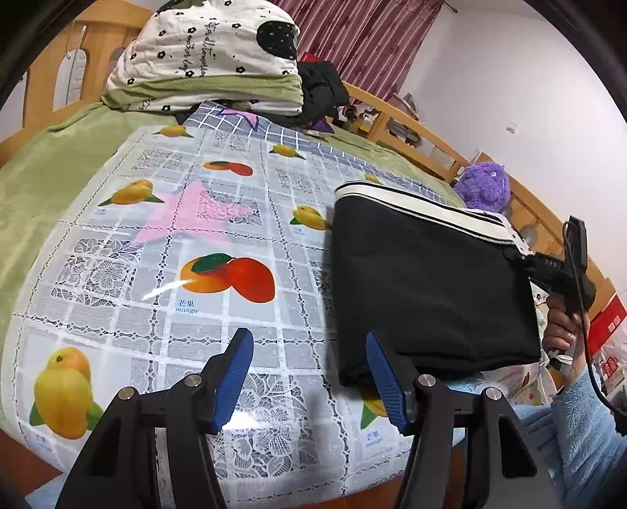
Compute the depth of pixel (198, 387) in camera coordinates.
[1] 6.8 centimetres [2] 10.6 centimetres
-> 1
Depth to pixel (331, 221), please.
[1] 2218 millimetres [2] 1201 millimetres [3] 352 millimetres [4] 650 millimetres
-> 3
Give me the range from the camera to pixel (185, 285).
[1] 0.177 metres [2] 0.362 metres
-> 1
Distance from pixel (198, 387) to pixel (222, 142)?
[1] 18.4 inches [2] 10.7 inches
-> 1
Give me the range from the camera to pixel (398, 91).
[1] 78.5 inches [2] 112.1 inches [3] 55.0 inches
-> 1
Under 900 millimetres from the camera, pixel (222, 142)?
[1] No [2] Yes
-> 2
